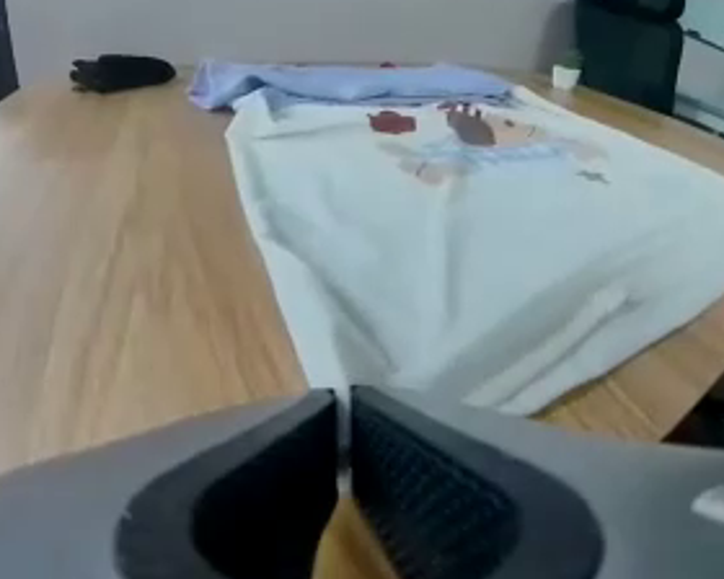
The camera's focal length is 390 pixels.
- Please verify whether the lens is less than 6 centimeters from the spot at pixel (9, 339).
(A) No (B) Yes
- (A)
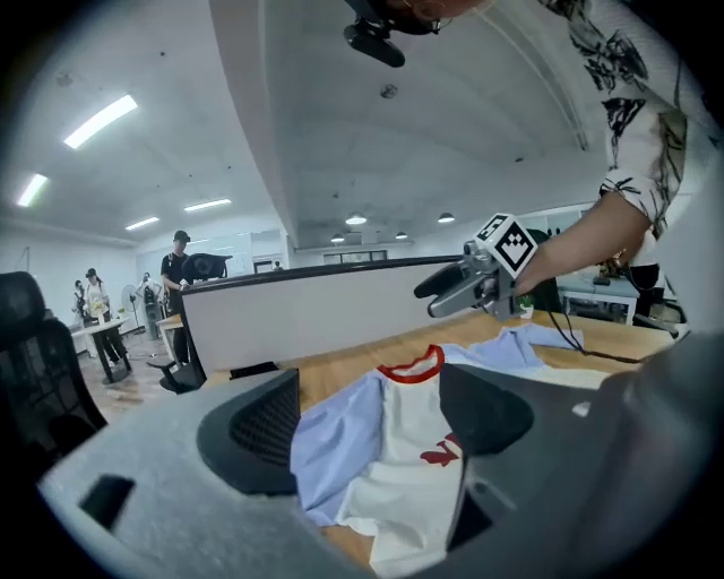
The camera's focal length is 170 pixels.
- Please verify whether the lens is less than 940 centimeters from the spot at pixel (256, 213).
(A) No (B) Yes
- (B)
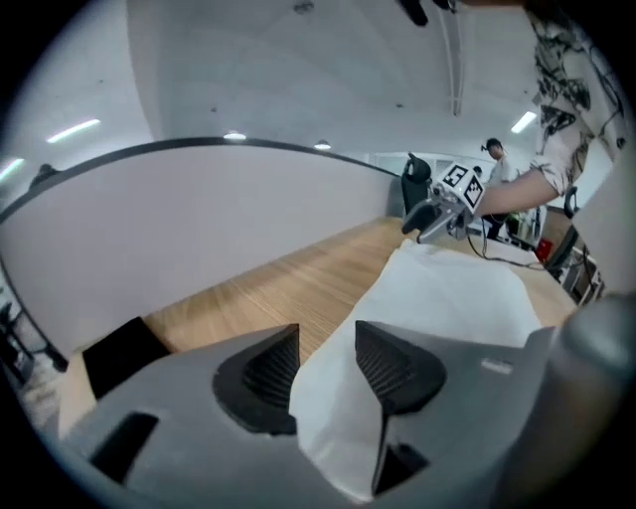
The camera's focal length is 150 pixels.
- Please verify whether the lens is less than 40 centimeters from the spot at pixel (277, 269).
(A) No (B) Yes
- (B)
